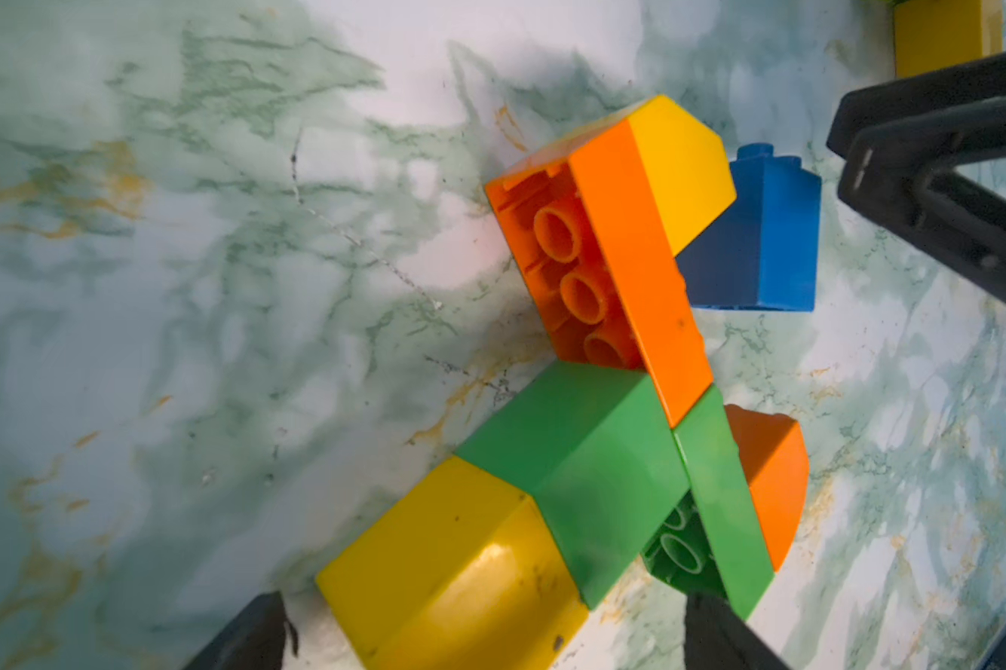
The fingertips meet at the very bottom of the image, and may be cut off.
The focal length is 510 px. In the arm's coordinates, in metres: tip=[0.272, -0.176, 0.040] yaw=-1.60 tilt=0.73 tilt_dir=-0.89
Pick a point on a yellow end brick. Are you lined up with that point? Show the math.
Yellow end brick: at (448, 616)
Spot straight below the gripper: (474, 622)
Offset right in the picture ~ -0.006 m
Offset up in the picture ~ 0.003 m
Picture right, in the arm's axes = (cos(yaw), sin(yaw)) = (cos(-1.60), sin(-1.60)) = (-0.029, -1.000)
Picture up, in the arm's axes = (-sin(yaw), cos(yaw)) = (1.000, -0.029)
Move = offset right * picture right + offset up * picture up = -0.006 * (-0.029, -1.000) + 0.003 * (1.000, -0.029) = (0.003, 0.006) m
Target = tip + move = (0.272, -0.176) + (0.003, 0.006) = (0.275, -0.170) m
Distance to move = sqrt(0.003**2 + 0.006**2) = 0.007 m
Lined up (within 0.02 m)? 0.007 < 0.02, so yes
